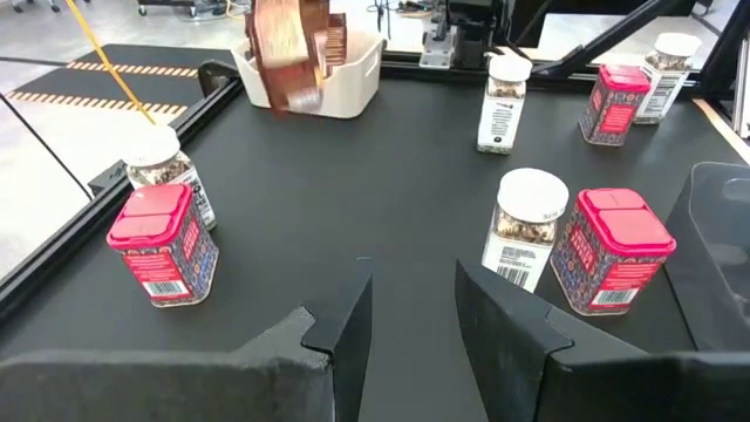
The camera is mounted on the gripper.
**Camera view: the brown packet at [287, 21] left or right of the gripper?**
left

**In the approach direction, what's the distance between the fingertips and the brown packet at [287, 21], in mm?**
225 millimeters

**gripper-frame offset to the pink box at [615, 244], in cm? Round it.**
15 centimeters to the right, 5 centimeters down and 14 centimeters forward

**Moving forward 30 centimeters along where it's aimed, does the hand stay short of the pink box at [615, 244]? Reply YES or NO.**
NO

